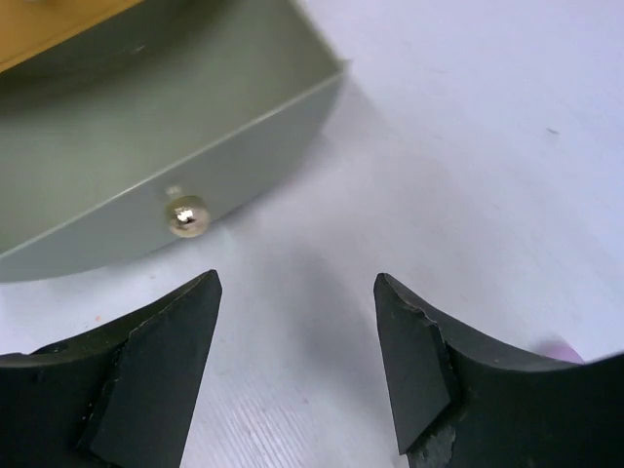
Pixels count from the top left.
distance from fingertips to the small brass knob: 8.7 cm
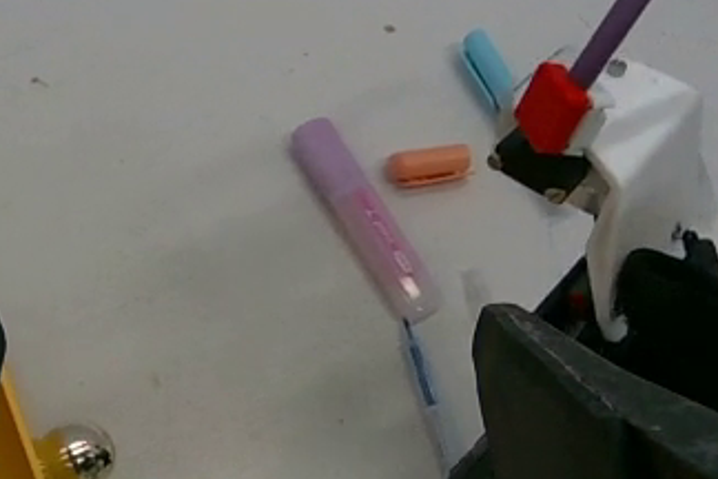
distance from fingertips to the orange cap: 32.1 cm
